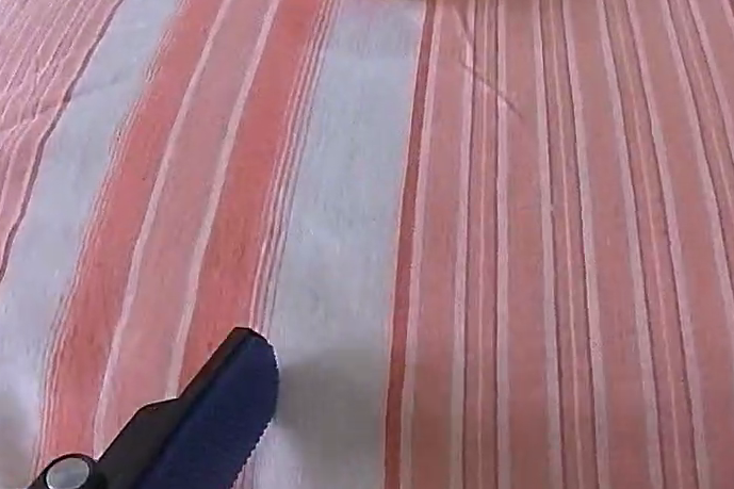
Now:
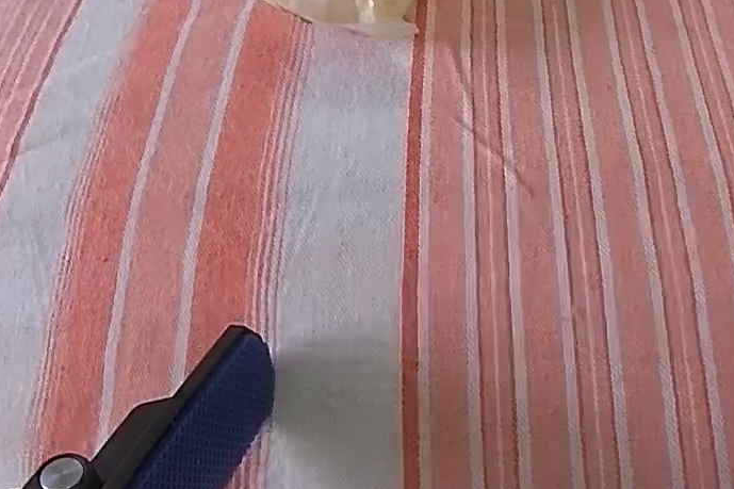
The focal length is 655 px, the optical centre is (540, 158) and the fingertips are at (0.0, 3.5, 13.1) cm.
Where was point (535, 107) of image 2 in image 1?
[528, 52]
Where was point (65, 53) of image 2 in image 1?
[119, 19]
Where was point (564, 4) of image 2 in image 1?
out of view
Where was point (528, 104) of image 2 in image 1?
[523, 51]
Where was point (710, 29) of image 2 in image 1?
out of view
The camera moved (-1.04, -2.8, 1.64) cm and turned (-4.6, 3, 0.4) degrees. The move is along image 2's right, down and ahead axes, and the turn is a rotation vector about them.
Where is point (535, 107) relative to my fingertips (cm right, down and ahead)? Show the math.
Same point in image 1: (528, 52)
Lens distortion: small
With the camera's turn undone = (528, 52) rotated by (4.6, -3, -0.4) degrees = (492, -3)
Shift in y = -3 - 107 = -110 px
Pixels from centre = -3 - 158 = -161 px
Depth = (focal length * move down - pixels from centre * move ahead) / shift = (655 * (-2.8) - (-161) * 1.64) / (-110) = (-1834 - (-264.04)) / (-110) = -1569.96 / (-110) = 14.3 cm
Right of the camera = (x - centre x) * depth / focal length = (535 - 540) * 14.3 / 655 = -0.1 cm
Down from the camera = (y - centre y) * depth / focal length = (107 - 158) * 14.3 / 655 = -1.1 cm
Offset = (right, down, depth) - fingertips = (-0.1, -1.1, 14.3) - (0.0, 3.5, 13.1) = (-0.1, -4.6, 1.2) cm
Between the fingers? no
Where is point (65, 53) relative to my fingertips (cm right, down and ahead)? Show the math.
Same point in image 1: (119, 19)
Lens distortion: too large to triangulate
Depth by eye: about 14.9 cm
Right of the camera: about -13.5 cm
Down from the camera: about -3.0 cm
Offset = (right, down, depth) - fingertips = (-13.5, -3.0, 14.9) - (0.0, 3.5, 13.1) = (-13.5, -6.5, 1.8) cm
Between the fingers? no
